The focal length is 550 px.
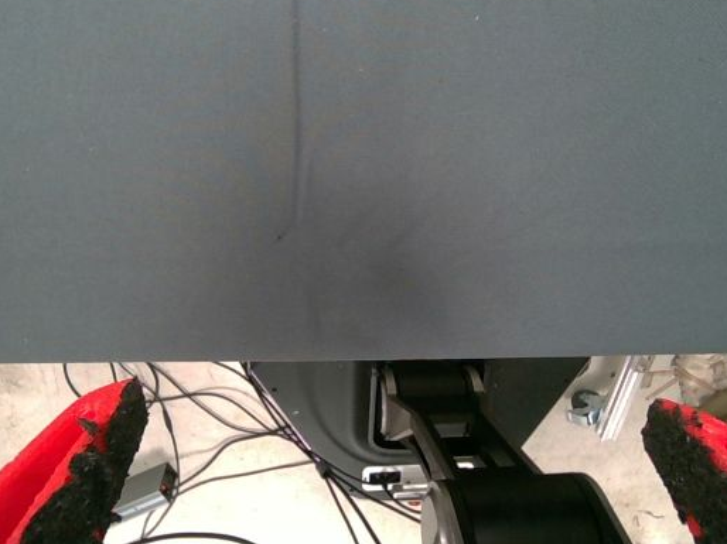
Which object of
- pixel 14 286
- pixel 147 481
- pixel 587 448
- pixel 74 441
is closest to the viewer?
pixel 74 441

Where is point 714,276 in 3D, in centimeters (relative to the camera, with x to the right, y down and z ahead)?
(17.8, 0.2, 28.3)

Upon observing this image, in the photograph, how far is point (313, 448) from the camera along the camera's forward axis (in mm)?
1003

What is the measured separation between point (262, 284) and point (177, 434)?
4.066ft

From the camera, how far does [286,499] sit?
1439 millimetres

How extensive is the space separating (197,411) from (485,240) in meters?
1.222

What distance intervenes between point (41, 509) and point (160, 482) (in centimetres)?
141.2

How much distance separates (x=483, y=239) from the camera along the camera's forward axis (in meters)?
0.261

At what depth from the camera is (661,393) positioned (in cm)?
142.7

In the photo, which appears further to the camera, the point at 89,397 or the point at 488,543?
the point at 488,543

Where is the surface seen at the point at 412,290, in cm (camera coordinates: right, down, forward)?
(2.3, 0.9, 26.6)

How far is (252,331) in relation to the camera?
263mm

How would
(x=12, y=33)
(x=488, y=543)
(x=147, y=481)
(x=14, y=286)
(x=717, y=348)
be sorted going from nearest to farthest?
(x=12, y=33) < (x=14, y=286) < (x=717, y=348) < (x=488, y=543) < (x=147, y=481)

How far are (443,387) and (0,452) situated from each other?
1151 mm

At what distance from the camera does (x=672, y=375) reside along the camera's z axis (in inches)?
55.38

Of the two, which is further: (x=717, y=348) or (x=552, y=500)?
(x=552, y=500)

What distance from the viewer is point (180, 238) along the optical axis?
0.796 ft

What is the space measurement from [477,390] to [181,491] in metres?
0.899

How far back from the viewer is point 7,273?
9.39 inches

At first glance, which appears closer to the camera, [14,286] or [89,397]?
[89,397]

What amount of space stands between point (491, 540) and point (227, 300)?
397mm

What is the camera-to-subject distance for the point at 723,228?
274 mm

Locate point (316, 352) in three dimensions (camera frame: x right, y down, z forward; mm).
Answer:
(-23, 40, 271)
